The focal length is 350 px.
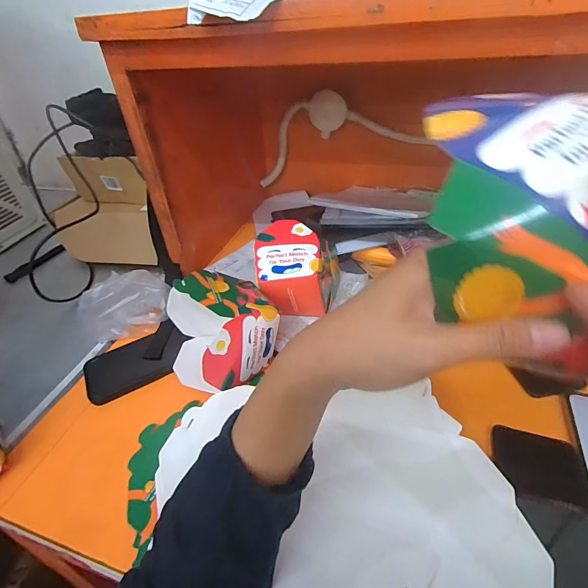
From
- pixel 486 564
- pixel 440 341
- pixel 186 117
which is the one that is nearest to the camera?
pixel 440 341

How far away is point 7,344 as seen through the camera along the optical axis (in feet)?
1.864

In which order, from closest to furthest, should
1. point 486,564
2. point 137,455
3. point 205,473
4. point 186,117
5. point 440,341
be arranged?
1. point 440,341
2. point 205,473
3. point 486,564
4. point 137,455
5. point 186,117

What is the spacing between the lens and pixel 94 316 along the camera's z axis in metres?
0.522

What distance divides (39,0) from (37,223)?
50.2cm

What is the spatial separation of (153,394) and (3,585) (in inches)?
29.10

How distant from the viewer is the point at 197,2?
1.036 feet

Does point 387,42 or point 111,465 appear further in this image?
point 111,465

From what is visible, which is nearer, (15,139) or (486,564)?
(486,564)

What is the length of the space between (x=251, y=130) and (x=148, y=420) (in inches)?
25.40

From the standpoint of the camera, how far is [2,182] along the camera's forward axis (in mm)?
814

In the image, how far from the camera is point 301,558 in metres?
0.298

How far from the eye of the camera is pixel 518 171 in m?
0.142

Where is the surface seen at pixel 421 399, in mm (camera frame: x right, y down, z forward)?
(134, 109, 372)

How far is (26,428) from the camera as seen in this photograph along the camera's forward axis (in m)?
0.446

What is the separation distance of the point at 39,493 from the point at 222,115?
0.668 meters

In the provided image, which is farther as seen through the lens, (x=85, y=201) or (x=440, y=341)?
(x=85, y=201)

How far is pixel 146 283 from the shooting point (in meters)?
0.528

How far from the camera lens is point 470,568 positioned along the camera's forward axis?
280mm

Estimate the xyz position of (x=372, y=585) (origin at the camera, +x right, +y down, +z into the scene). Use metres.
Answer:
(0.060, 0.223, 0.278)

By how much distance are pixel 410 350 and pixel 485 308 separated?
0.134ft

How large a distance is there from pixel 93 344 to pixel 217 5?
0.470 m

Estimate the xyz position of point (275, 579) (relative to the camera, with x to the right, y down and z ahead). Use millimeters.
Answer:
(-14, 222, 284)
